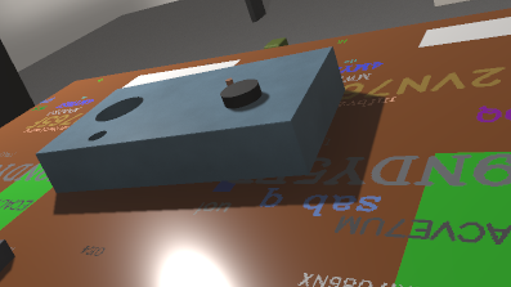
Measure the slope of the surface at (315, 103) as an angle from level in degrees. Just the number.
90
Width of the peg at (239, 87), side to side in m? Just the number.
0.027
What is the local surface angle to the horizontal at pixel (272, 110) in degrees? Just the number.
0
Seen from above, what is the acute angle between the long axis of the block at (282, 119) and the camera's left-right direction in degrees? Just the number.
20
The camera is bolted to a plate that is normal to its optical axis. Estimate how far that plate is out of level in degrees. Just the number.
64
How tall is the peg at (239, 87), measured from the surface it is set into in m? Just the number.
0.009
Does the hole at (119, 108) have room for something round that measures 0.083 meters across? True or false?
False
